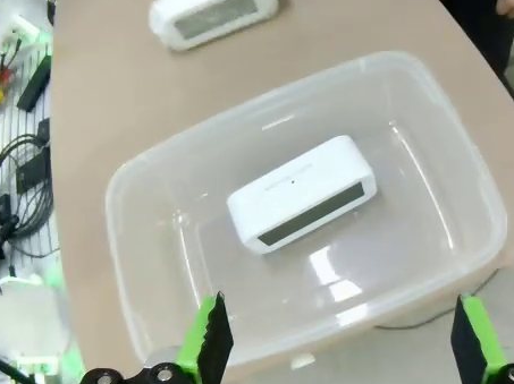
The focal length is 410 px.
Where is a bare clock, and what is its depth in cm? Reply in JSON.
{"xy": [302, 193], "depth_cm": 36.1}
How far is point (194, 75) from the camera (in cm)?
52.3
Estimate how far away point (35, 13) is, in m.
0.83
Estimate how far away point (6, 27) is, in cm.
78.9
